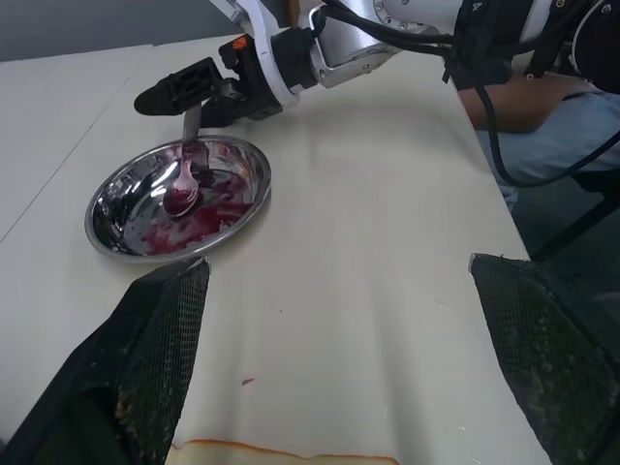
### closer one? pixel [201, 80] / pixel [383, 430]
pixel [383, 430]

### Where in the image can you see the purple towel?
purple towel not found

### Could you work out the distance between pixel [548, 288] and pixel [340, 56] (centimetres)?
25.0

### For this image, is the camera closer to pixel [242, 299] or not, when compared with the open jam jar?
open jam jar not found

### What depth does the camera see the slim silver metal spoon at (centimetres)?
31.4

